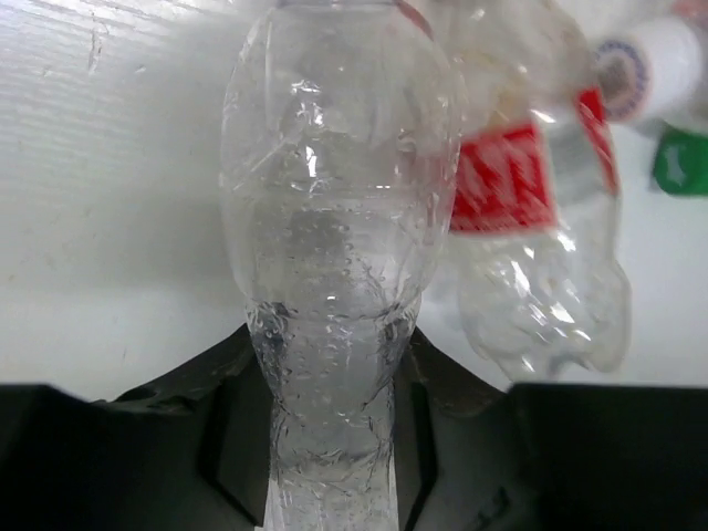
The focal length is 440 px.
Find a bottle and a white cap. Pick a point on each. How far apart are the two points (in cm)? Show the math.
Bottle: at (340, 148), depth ≈ 14.2 cm
White cap: at (653, 65), depth ≈ 13.4 cm
Gap in the image plane ≈ 10.1 cm
Depth gap = 14.2 - 13.4 = 0.8 cm
Total distance = sqrt(gap in the image plane^2 + depth gap^2) = sqrt(10.1^2 + 0.8^2) = 10.1 cm
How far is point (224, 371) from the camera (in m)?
0.088
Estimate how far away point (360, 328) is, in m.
0.128
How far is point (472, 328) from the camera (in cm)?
20.9
